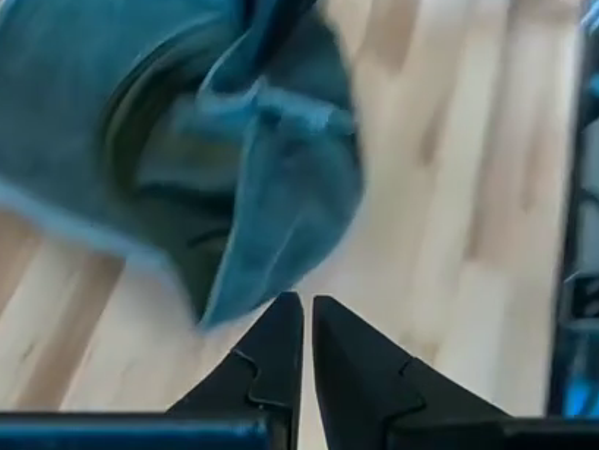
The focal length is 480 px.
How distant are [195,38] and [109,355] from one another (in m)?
0.192

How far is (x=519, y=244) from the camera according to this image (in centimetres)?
38.9

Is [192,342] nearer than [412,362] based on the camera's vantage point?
No

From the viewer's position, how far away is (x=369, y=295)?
31.8 centimetres

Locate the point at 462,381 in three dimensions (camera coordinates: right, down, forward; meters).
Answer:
(0.112, 0.108, 0.330)

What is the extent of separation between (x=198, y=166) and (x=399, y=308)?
16.4 cm

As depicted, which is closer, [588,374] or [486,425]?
[486,425]

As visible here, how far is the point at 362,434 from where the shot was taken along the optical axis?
0.071 metres

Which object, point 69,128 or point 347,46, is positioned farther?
point 347,46

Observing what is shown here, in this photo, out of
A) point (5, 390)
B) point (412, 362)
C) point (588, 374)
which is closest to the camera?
point (412, 362)

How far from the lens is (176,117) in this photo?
0.285 meters

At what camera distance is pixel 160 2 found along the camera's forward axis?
29.0 cm

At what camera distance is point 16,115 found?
24.6 centimetres

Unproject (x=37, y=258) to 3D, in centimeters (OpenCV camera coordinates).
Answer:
(-13.8, 1.8, 24.1)

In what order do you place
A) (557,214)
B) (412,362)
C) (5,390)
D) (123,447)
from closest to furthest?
1. (123,447)
2. (412,362)
3. (5,390)
4. (557,214)

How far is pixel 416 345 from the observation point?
323mm

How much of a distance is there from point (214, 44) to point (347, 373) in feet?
0.859

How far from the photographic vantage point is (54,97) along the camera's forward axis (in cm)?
25.7

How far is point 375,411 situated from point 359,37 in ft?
1.176

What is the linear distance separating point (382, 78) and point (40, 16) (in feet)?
0.788

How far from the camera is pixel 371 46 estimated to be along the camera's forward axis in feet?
1.246

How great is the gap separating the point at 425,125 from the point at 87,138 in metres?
0.251

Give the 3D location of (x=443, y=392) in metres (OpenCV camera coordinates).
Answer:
(0.019, 0.023, 0.065)
